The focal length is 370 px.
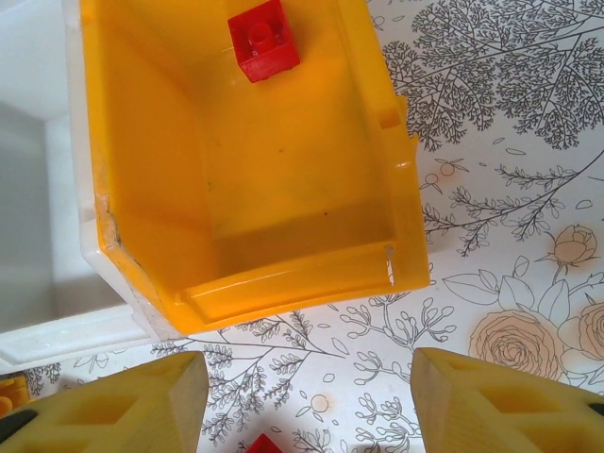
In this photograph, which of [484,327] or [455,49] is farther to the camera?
[455,49]

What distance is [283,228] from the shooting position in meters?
0.204

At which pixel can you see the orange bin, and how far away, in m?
(283, 274), 0.158 m

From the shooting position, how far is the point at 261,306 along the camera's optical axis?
6.60 inches

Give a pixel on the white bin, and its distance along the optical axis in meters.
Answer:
(38,188), 0.245 meters

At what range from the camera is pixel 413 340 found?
0.597 ft

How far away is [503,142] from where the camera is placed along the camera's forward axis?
0.184 metres

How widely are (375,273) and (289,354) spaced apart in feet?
0.246

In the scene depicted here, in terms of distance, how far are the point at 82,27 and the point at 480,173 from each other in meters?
0.200

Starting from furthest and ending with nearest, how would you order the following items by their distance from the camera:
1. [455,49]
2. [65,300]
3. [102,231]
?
[65,300] > [455,49] > [102,231]

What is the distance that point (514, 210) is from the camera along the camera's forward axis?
17.8cm

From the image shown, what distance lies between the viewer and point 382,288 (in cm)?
15.8

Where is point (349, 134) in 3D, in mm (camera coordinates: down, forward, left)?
(-50, 202, -25)

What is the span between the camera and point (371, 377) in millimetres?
184

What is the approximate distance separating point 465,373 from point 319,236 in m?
0.128

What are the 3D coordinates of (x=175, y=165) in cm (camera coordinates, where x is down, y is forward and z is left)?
(-3.1, 18.6, 6.6)

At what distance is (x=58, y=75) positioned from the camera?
22.1 centimetres

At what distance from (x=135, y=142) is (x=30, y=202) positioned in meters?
0.131

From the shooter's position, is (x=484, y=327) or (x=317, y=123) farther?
(x=317, y=123)
